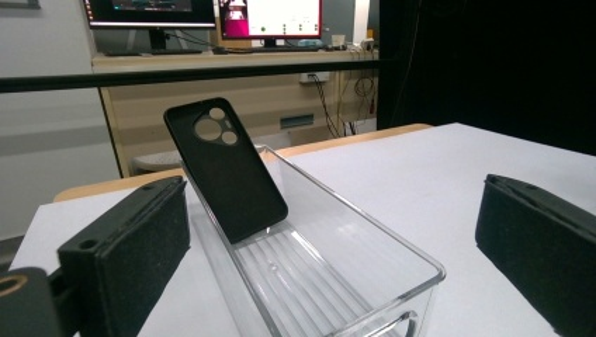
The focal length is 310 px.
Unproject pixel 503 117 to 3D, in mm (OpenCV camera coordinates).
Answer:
(841, -209, 1243)

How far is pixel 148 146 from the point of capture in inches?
54.87

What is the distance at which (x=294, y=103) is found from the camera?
65.78 inches

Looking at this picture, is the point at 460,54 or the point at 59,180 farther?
the point at 460,54

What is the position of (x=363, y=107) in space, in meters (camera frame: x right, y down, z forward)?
(0.402, -0.380, 1.906)

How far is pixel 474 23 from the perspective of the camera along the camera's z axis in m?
1.32

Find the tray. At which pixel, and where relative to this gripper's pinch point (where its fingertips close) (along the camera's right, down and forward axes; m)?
(394,253), offset (0.052, 0.048, 0.082)

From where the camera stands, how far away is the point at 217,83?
143.6 centimetres

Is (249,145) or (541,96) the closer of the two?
(249,145)

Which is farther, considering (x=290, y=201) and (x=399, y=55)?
(x=399, y=55)

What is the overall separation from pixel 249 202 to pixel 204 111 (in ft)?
0.40

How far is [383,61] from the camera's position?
143.4 centimetres

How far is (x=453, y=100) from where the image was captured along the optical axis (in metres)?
1.47

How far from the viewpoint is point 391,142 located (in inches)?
23.57

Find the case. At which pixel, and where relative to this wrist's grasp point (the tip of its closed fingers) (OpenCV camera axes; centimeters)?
(227,169), offset (-8.8, -0.6, 21.8)

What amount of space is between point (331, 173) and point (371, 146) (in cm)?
14.8

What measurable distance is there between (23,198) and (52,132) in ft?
0.95

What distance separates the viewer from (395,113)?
1571 millimetres
